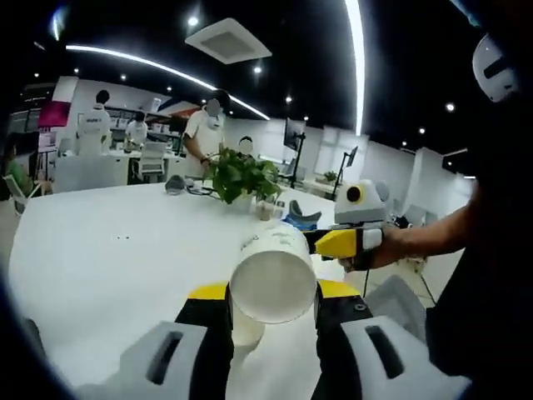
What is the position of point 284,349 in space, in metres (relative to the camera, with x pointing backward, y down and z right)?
(-0.236, 0.273, 0.025)

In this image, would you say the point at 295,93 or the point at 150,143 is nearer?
the point at 150,143

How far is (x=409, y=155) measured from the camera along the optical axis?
4163mm

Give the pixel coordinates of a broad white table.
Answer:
(108, 250)

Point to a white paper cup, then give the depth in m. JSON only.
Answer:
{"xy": [273, 279], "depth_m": 0.084}

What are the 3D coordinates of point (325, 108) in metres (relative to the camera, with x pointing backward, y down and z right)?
(-4.405, -2.600, 1.560)

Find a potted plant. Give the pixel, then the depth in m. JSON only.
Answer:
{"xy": [241, 176], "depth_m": 0.786}

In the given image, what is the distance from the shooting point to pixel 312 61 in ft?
8.041

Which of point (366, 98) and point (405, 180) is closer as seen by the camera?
point (366, 98)

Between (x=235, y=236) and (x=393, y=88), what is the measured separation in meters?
3.660

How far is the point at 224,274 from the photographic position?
0.417m

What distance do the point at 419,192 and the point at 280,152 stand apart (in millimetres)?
4463

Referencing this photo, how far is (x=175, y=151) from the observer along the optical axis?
3.679 meters

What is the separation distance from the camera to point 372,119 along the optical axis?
12.822ft

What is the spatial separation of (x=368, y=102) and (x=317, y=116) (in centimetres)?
209.3

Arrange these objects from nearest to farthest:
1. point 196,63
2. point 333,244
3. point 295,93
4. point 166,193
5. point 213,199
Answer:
point 333,244 < point 166,193 < point 213,199 < point 196,63 < point 295,93

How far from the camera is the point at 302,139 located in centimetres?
231.3

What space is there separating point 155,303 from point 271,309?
32.3 cm

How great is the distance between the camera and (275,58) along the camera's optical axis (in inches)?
101.90

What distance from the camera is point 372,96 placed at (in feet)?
9.331
